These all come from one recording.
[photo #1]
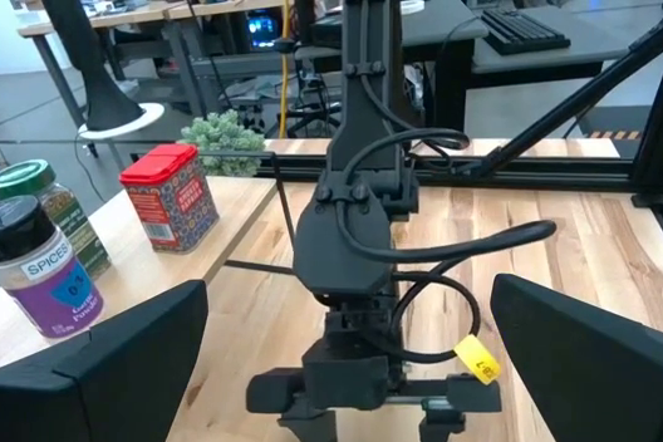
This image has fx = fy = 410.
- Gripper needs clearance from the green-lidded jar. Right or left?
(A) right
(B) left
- (A) right
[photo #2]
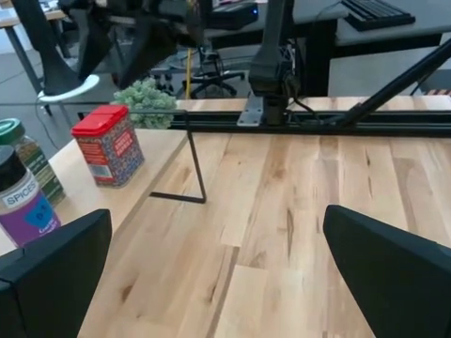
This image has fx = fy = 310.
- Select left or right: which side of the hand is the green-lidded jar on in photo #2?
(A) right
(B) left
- (B) left
